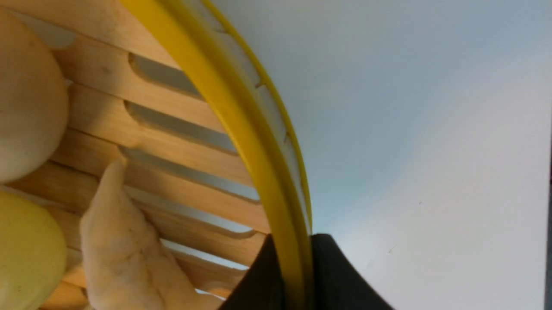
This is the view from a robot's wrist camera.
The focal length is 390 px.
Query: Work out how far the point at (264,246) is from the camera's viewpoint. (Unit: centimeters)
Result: 10.5 centimeters
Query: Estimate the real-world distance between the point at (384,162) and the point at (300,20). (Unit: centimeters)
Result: 9.1 centimeters
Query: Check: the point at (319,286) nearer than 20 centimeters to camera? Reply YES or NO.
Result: YES
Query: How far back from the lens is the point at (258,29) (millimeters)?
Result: 179 millimeters
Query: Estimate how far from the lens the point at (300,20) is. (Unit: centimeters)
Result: 18.2 centimeters
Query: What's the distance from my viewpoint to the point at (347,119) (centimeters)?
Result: 20.4 centimeters
